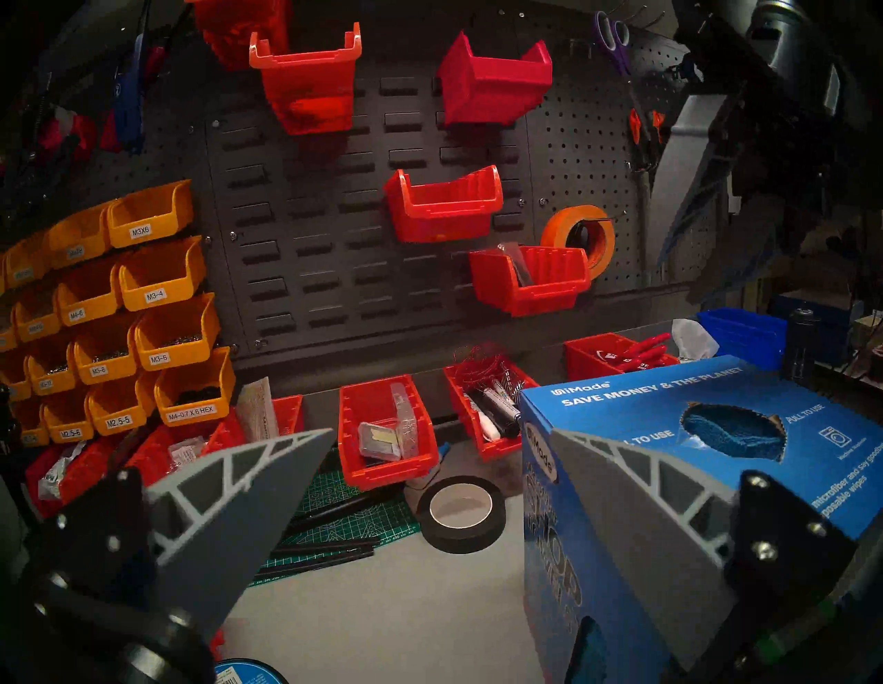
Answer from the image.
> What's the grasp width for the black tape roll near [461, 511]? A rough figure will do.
109 mm, roughly.
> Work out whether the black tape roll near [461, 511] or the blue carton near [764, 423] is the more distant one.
The black tape roll, I'd say.
